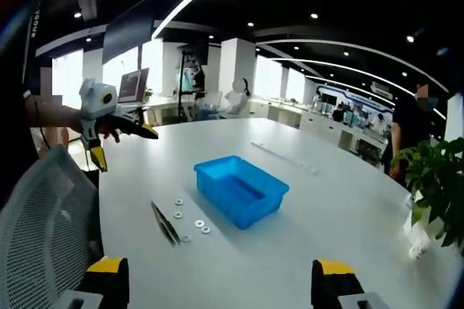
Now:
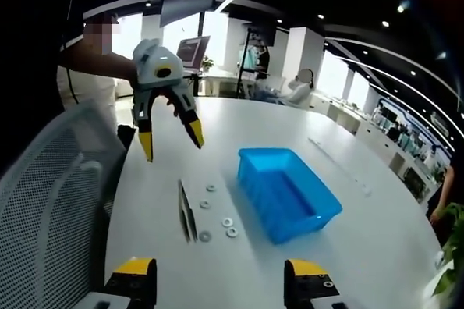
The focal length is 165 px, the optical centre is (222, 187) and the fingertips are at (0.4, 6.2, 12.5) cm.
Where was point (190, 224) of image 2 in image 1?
[171, 232]
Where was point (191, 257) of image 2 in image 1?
[178, 257]
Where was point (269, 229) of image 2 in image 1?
[233, 219]
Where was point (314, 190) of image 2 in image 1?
[263, 181]
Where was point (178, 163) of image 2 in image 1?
[147, 189]
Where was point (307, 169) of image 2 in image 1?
[253, 167]
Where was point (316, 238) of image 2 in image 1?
[276, 217]
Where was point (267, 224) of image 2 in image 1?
[231, 216]
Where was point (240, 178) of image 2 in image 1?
[200, 188]
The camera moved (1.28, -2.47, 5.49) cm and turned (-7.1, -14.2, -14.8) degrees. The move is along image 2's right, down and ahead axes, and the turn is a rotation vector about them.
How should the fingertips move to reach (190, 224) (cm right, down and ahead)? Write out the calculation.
Match in image 1: (171, 232)
Lens distortion: small
Corrected for the turn = (171, 232) rotated by (7.1, 14.2, 14.8) degrees = (207, 201)
Disparity in y = 201 - 224 = -23 px
Pixels from centre = 201 - 187 = 14 px
Depth = (focal length · move down - pixels from centre · move ahead) / disparity = (165 · (-2.47) - 14 · 5.49) / (-23) = (-407.55 - 76.86) / (-23) = -484.41 / (-23) = 21.1 cm
Right of the camera ≈ -4.1 cm
Down from the camera ≈ 4.9 cm
Offset = (right, down, depth) - fingertips = (-4.1, 4.9, 21.1) - (0.4, 6.2, 12.5) = (-4.5, -1.3, 8.6) cm
Would the fingertips close on that exact spot? no
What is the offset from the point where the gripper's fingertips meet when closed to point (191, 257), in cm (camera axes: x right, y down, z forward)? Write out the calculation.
Match in image 1: (178, 257)
Lens distortion: small
Corrected for the turn = (178, 257) rotated by (7.1, 14.2, 14.8) degrees = (208, 224)
Disparity in y = 224 - 257 = -33 px
Pixels from centre = 224 - 187 = 37 px
Depth = (focal length · move down - pixels from centre · move ahead) / disparity = (165 · (-2.47) - 37 · 5.49) / (-33) = (-407.55 - 203.13) / (-33) = -610.68 / (-33) = 18.5 cm
Right of the camera ≈ -3.7 cm
Down from the camera ≈ 8.5 cm
Offset = (right, down, depth) - fingertips = (-3.7, 8.5, 18.5) - (0.4, 6.2, 12.5) = (-4.1, 2.3, 6.0) cm
Would the fingertips close on that exact spot? no
